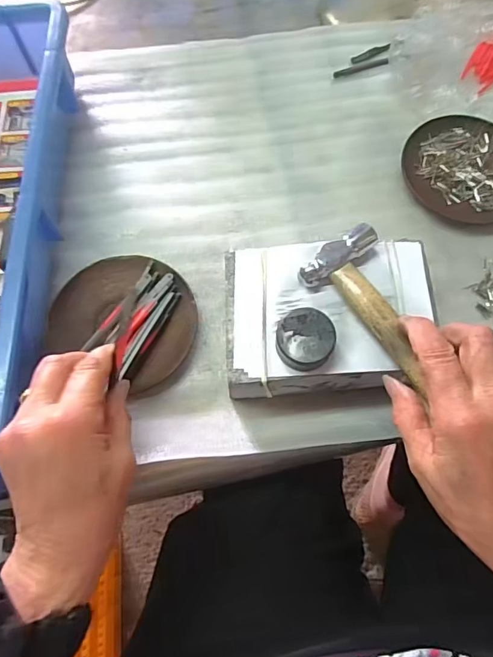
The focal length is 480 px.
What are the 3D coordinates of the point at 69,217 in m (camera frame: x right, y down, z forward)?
(-0.159, -0.100, 0.424)

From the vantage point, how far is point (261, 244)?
418 mm

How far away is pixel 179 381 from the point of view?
377mm

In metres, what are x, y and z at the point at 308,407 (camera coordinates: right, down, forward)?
(0.048, 0.060, 0.369)

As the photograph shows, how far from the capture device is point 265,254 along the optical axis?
34.6 centimetres

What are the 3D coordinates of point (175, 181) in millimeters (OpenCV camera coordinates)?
(-66, -138, 438)

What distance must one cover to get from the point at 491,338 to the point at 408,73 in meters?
0.30

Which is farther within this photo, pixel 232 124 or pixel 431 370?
pixel 232 124

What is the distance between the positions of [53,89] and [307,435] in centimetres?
35.5

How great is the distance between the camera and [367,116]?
18.07 inches

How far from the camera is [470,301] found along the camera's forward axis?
399mm

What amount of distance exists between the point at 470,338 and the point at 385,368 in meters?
0.06

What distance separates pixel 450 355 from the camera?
0.881 feet

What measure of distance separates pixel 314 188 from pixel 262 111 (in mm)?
103

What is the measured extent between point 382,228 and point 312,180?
0.260 ft

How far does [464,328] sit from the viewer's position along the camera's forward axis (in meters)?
0.28

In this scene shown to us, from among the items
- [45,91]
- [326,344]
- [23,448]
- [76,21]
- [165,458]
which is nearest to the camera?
[23,448]

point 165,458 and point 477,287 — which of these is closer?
point 165,458

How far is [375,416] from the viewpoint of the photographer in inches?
13.90

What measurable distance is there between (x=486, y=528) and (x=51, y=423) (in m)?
0.23

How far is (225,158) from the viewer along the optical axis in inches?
17.60

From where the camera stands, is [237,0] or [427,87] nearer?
[427,87]

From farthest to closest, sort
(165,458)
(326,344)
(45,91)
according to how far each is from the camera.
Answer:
(45,91), (165,458), (326,344)
